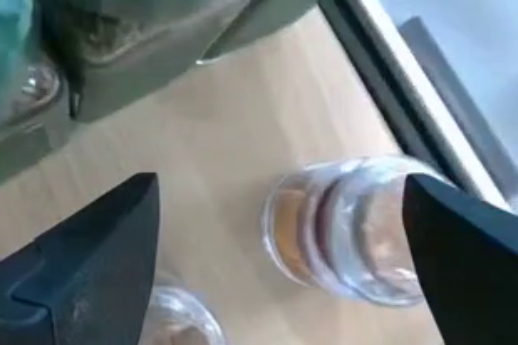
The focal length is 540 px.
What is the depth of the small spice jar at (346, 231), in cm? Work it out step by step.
True size ≈ 3.7 cm
Opposite edges: (336, 293), (358, 159)
Size in the image = √((358 - 336)² + (293 - 159)²) = 136 px
Depth = focal length · true size / size in the image = 540 · 3.7 / 136 = 14.7 cm
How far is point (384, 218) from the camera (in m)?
0.131
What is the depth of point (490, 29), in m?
1.292
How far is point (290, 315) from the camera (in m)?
0.181
